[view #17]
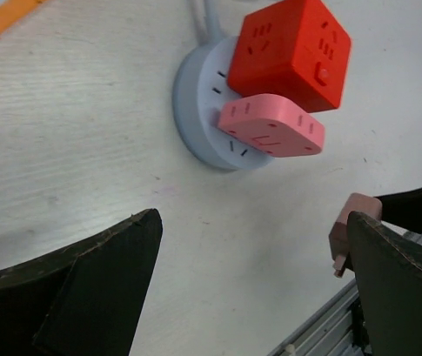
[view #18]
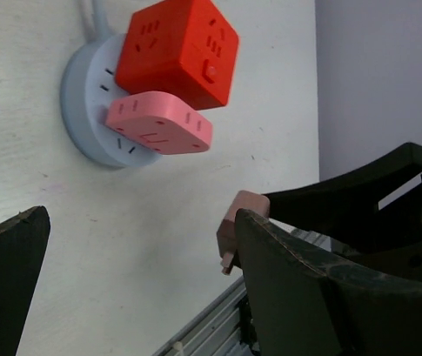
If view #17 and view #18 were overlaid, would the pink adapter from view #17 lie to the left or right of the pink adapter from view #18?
right
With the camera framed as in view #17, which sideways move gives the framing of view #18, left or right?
right
